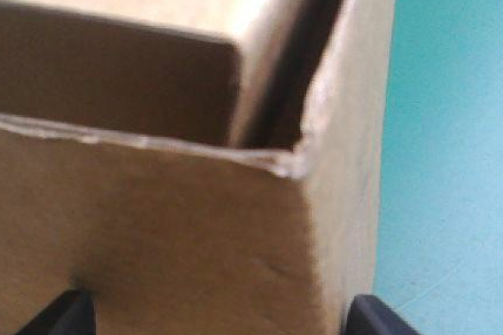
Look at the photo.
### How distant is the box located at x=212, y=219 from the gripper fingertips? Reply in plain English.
The box located at x=212, y=219 lies roughly 4.8 cm from the fingertips.

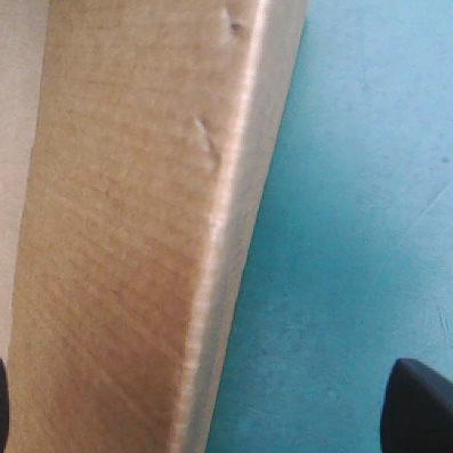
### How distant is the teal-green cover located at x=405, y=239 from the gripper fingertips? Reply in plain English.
The teal-green cover located at x=405, y=239 lies roughly 11.4 cm from the fingertips.

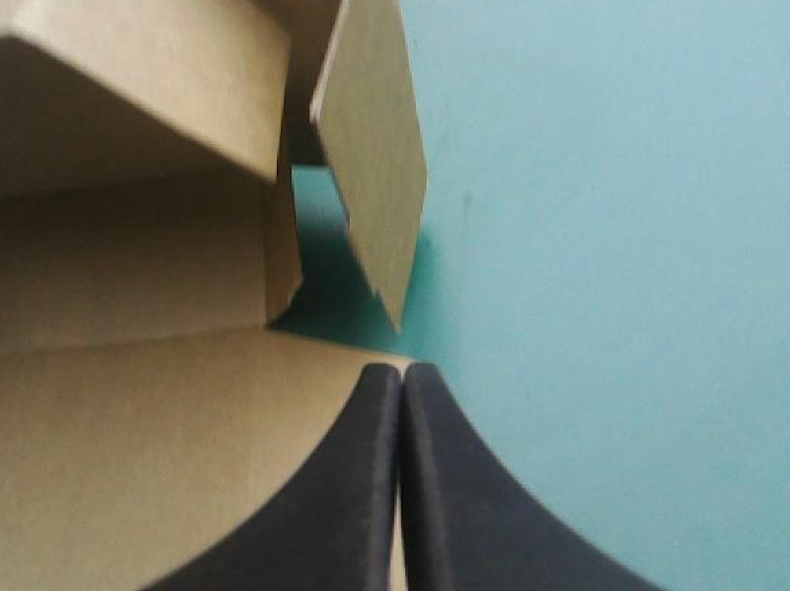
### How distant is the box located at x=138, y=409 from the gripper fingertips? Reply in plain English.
The box located at x=138, y=409 lies roughly 29.4 cm from the fingertips.

